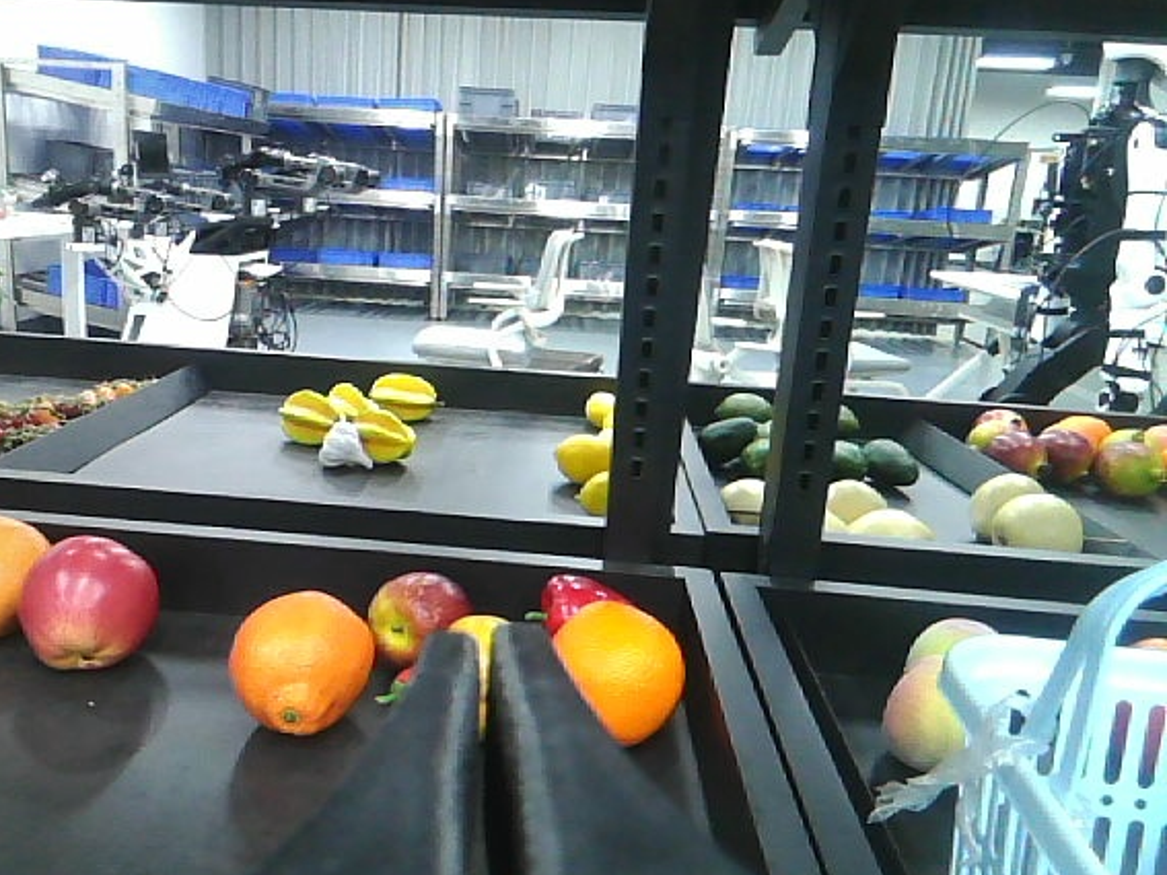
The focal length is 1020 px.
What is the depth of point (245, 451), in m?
1.336
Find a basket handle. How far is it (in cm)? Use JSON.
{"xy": [1106, 618], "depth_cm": 38.2}
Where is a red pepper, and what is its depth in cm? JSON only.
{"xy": [564, 593], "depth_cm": 78.1}
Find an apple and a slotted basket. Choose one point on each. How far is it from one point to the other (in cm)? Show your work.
Apple: at (89, 604), depth ≈ 72.3 cm
Slotted basket: at (1058, 847), depth ≈ 37.0 cm
Offset across the image ≈ 48.6 cm
Depth offset = 72.3 - 37.0 = 35.3 cm
Straight-line distance = √(offset across the image² + depth offset²) = √(48.6² + 35.3²) = 60.1 cm
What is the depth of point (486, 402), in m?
1.633
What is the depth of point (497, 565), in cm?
83.3
